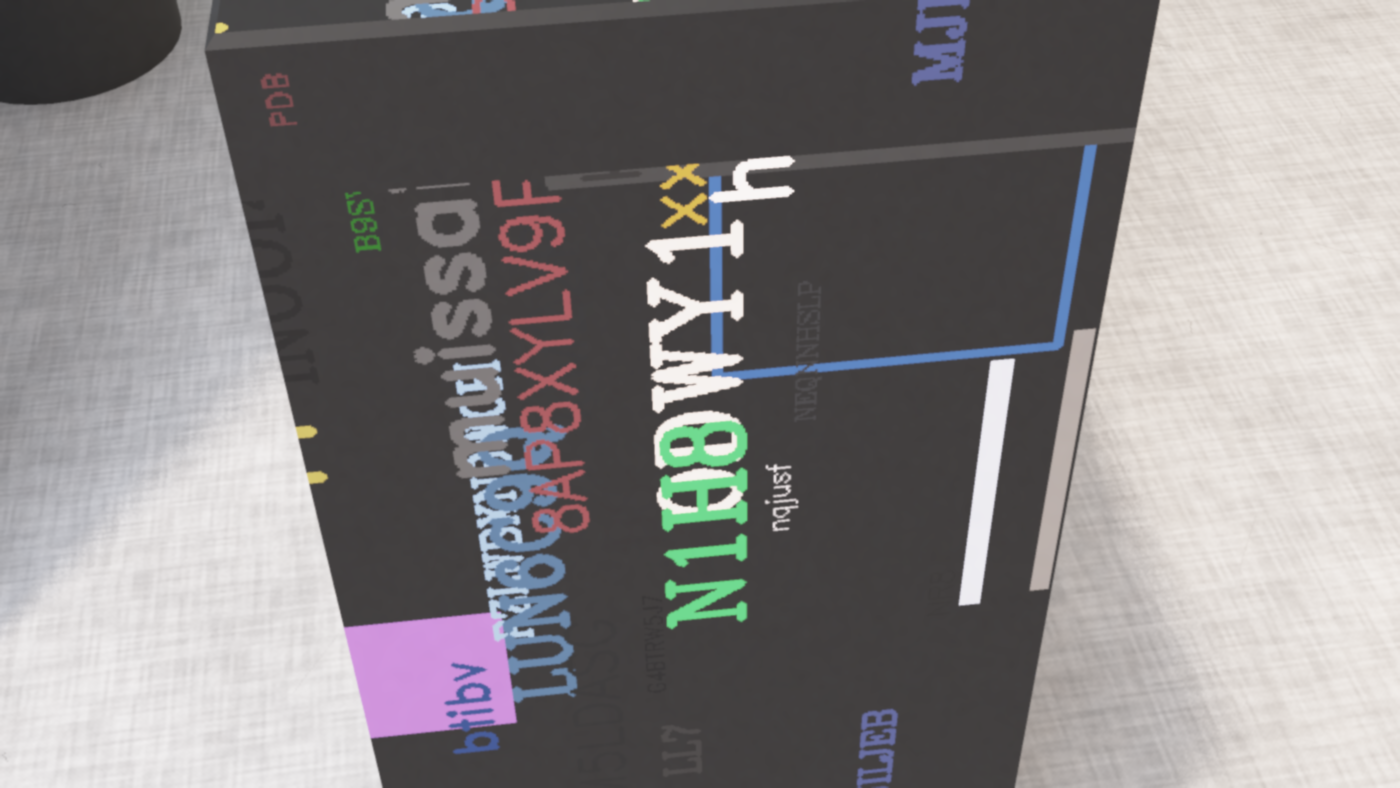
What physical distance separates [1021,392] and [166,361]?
259 mm

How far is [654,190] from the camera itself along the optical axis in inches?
5.11

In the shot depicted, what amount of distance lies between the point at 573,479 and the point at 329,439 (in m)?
0.021

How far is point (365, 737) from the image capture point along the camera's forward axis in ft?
0.975

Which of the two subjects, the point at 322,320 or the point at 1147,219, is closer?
the point at 322,320

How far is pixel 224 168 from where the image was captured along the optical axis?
417mm

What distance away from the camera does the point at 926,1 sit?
0.399 feet

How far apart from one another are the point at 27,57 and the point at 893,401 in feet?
1.128

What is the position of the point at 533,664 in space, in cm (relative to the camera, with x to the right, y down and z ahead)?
(-1.6, 2.5, 16.5)

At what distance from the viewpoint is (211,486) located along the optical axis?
13.42 inches

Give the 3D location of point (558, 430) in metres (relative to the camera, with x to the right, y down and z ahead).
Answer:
(-0.012, 0.003, 0.145)

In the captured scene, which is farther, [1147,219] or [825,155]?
[1147,219]

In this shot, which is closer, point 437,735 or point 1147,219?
point 437,735

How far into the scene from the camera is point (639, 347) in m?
0.140

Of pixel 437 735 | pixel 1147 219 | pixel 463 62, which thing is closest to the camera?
pixel 463 62

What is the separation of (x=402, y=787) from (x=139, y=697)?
145 millimetres

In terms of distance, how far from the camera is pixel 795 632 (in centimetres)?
16.7

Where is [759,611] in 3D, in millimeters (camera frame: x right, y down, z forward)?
(6, 20, 164)

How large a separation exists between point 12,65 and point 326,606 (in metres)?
0.191

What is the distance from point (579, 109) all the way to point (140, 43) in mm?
351

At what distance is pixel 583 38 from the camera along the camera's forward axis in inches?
4.73

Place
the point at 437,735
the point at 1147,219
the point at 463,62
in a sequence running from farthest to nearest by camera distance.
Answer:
the point at 1147,219, the point at 437,735, the point at 463,62

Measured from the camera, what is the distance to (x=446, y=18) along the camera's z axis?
11.9 cm
